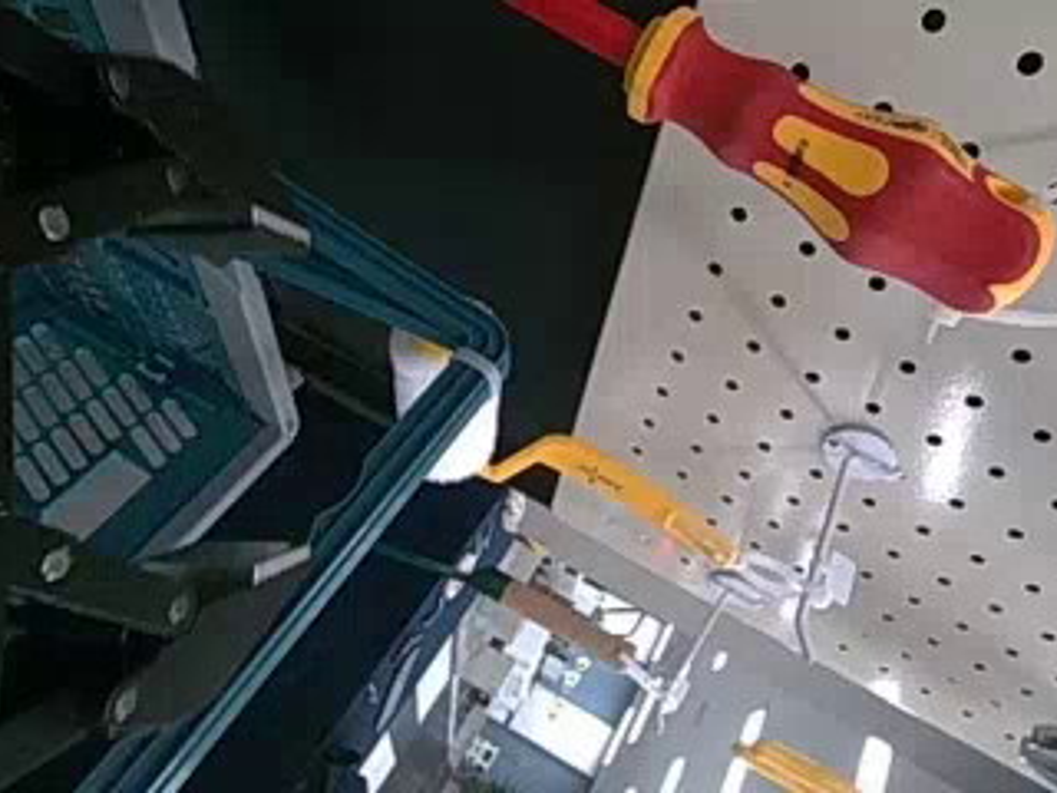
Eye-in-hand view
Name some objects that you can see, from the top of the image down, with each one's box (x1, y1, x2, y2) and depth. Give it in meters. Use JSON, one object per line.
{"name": "red and yellow screwdriver", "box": [509, 0, 1057, 314], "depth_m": 0.147}
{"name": "white metal pegboard hook", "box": [793, 426, 902, 664], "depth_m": 0.325}

